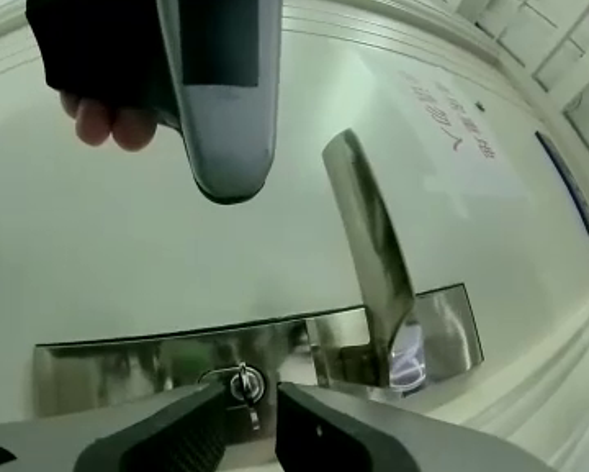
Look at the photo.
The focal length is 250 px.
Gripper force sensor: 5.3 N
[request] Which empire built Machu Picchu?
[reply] The Inca Empire
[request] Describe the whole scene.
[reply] A pale door fills most of the view, with a shiny metal plate, a lever handle and a lock on it. A sheet with reddish writing is on the door. Dark gripper jaws reach in from the bottom, and a grey and black object with fingertips beside it is at the top.
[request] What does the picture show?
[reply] A wide-angle view of a pale door with a metal lever handle and lock, with dark gripper jaws at the bottom edge.
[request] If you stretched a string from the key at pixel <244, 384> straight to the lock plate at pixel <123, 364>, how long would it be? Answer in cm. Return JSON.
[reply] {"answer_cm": 6.8}
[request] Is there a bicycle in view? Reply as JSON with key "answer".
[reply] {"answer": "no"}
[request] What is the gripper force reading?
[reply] The gripper force reading is 5.3 N.
